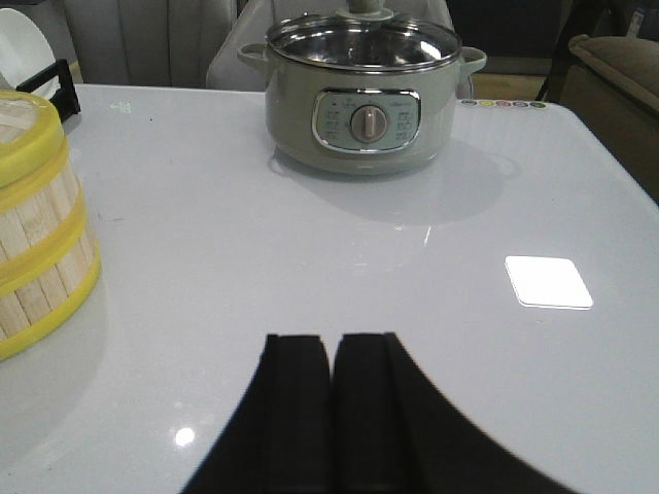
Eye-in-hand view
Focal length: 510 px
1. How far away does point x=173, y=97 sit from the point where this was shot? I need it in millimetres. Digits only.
831
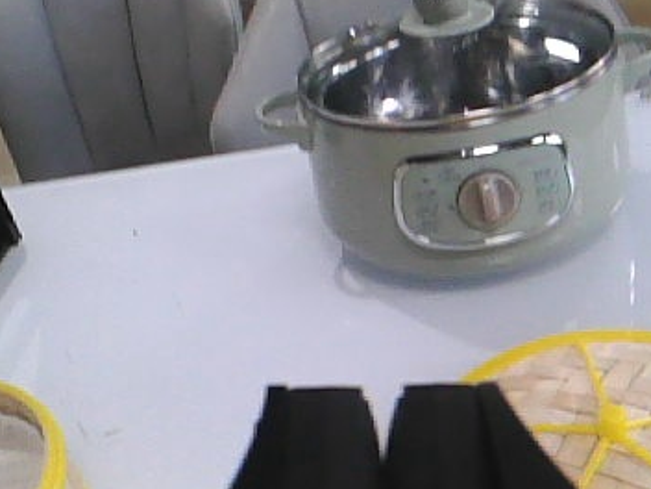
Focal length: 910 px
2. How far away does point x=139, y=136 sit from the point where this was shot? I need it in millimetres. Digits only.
1667
